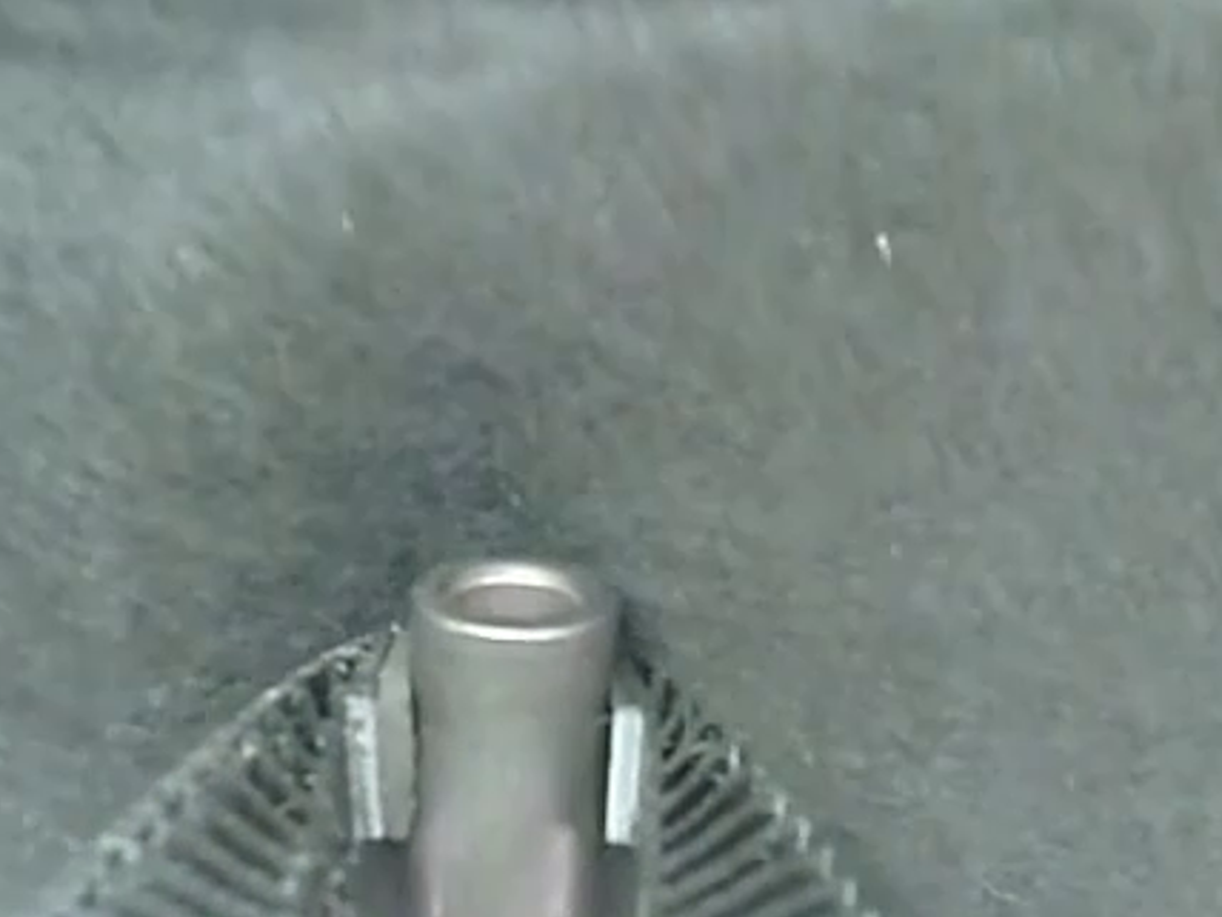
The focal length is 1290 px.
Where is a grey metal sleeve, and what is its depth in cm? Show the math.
Location: (509, 635)
Edge pixels: (418, 774), (601, 774)
Apparent size = 601 − 418 = 183 px
Real size ≈ 1.8 cm
Depth = focal length × real size ÷ apparent size = 1290 × 1.8 ÷ 183 = 12.7 cm
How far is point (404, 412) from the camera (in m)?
0.140
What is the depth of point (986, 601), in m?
0.129
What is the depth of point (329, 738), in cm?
11.3
